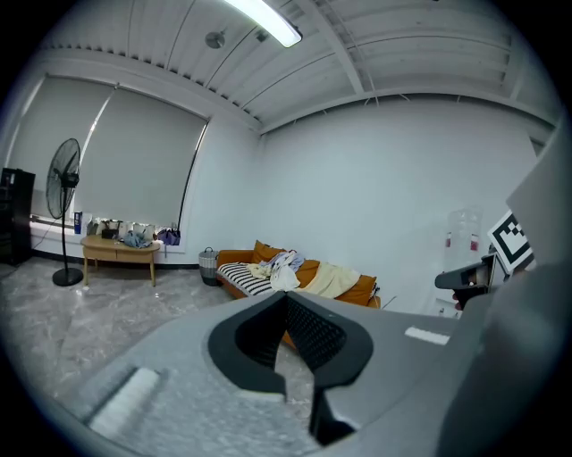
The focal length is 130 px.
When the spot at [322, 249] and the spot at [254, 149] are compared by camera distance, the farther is the spot at [254, 149].
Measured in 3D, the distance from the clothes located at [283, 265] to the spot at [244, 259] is 2 feet.
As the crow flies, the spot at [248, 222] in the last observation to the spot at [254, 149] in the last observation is 5 feet.
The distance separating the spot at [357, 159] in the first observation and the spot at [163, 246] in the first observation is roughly 9 feet.
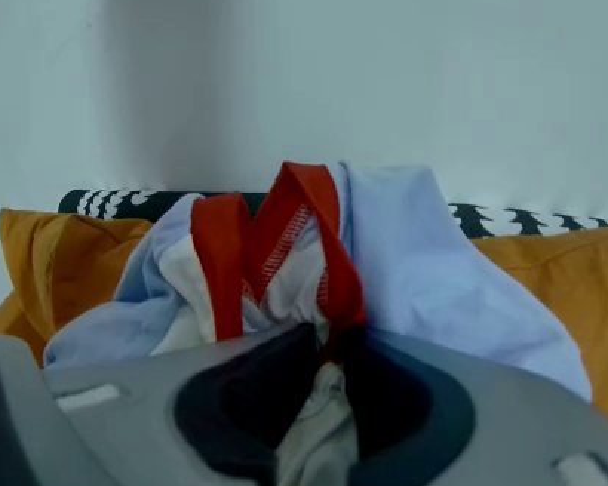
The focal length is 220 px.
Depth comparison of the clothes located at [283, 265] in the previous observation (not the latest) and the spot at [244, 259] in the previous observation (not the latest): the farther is the spot at [244, 259] in the previous observation (not the latest).
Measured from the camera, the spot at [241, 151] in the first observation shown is 7 feet away.
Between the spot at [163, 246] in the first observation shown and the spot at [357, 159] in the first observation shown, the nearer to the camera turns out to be the spot at [357, 159] in the first observation shown.
